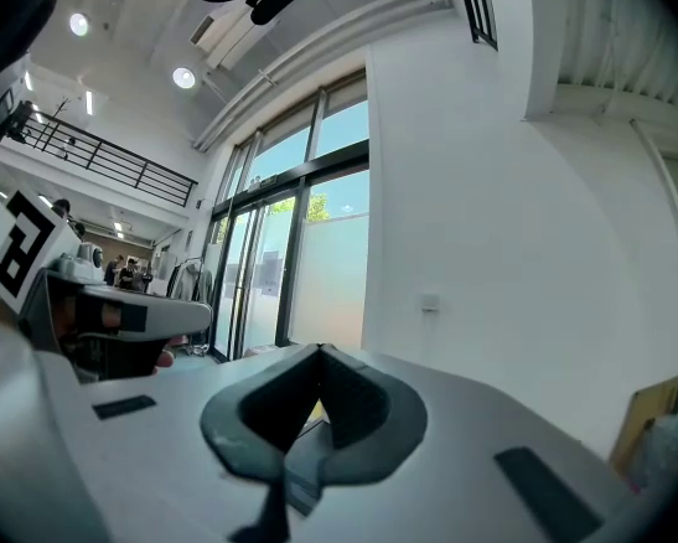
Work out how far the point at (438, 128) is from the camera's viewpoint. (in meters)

1.011 m

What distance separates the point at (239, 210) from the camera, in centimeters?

274.3 cm

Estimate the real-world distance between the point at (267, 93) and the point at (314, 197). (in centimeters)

256.8 cm

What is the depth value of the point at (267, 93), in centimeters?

232.6 cm

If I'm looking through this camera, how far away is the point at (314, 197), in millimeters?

1947 mm

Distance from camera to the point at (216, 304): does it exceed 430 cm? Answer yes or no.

no

